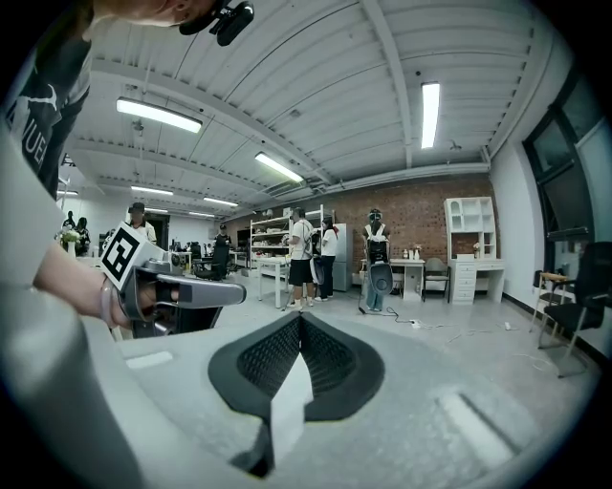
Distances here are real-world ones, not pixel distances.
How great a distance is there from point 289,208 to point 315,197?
881 millimetres

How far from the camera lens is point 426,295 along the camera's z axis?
2361 mm

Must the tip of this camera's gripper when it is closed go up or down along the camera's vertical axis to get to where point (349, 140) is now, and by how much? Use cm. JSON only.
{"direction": "up", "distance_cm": 188.4}

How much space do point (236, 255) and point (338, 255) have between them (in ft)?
14.76

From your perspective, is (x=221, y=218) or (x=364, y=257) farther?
(x=221, y=218)

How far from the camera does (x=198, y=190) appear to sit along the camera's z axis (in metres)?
4.27

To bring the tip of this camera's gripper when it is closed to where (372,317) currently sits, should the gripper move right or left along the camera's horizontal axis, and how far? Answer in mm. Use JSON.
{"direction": "right", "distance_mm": 1016}

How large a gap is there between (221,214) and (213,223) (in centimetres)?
92.4

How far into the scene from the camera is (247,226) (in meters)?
5.31

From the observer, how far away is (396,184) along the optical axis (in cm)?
296.2

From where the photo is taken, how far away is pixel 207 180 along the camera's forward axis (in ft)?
11.89

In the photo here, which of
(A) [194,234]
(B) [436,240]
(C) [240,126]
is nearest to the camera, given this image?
(C) [240,126]

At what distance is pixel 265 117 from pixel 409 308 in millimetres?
3785

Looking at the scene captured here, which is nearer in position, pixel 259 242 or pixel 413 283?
pixel 413 283

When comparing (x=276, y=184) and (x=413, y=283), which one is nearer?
(x=413, y=283)

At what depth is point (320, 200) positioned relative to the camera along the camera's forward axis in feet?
13.79

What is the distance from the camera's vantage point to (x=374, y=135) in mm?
2034

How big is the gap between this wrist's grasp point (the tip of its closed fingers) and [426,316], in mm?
2547

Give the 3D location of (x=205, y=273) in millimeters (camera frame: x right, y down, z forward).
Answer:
(-1929, 639, 2516)

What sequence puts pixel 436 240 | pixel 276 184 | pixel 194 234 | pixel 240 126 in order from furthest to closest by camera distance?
1. pixel 194 234
2. pixel 276 184
3. pixel 436 240
4. pixel 240 126

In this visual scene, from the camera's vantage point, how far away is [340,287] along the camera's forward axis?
3.10 meters

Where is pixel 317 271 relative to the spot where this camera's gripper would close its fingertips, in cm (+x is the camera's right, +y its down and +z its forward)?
(25.0, 44.4, 222.4)

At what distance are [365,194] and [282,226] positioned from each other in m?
2.70

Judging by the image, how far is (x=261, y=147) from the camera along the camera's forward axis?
2.50 meters

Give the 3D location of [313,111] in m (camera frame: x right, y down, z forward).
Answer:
(0.145, -1.863, 1.663)

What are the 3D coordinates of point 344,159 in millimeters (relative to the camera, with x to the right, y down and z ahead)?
(920, -1801, 2899)

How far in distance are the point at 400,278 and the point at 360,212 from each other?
6.016ft
